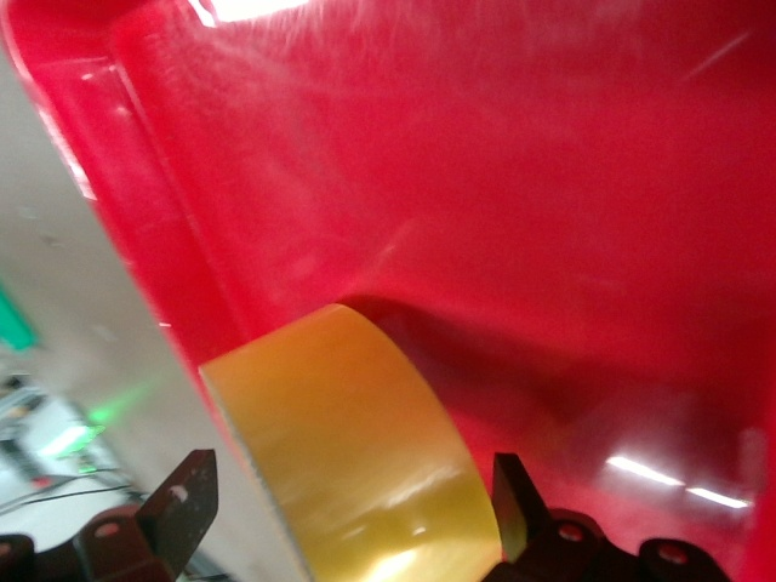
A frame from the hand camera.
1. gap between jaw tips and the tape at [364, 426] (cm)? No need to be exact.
The gap is 4 centimeters.
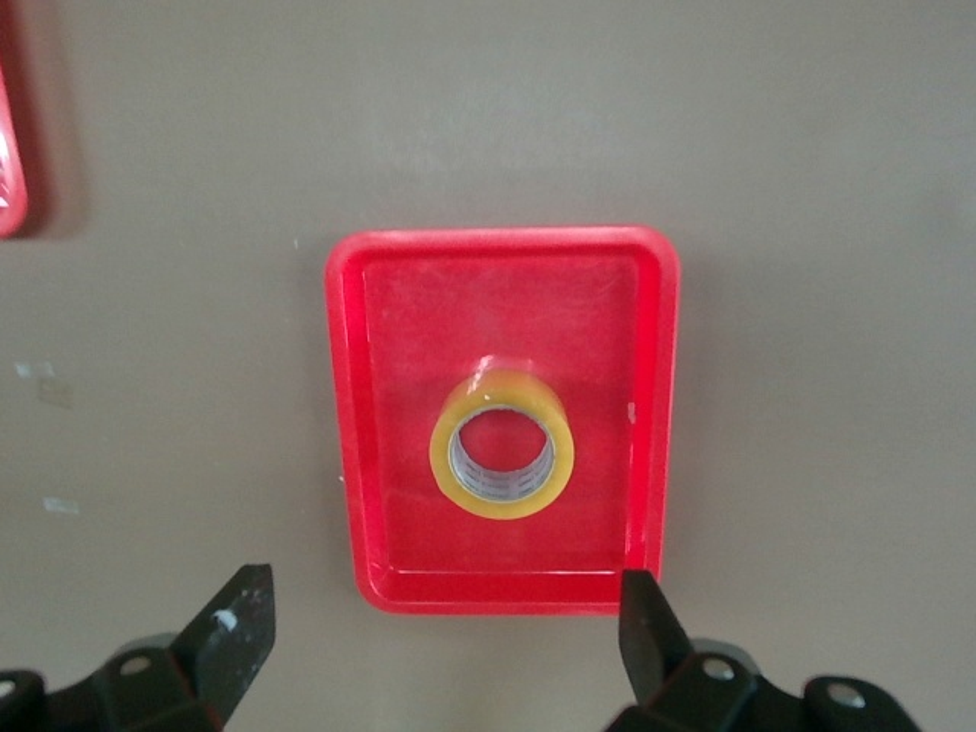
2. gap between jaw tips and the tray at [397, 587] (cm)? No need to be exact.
The gap is 40 centimeters.
